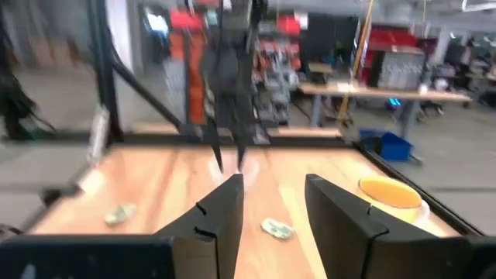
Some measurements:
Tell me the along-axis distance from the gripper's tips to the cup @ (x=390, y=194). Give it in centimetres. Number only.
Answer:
24.6
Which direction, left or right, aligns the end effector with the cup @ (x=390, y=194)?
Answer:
right
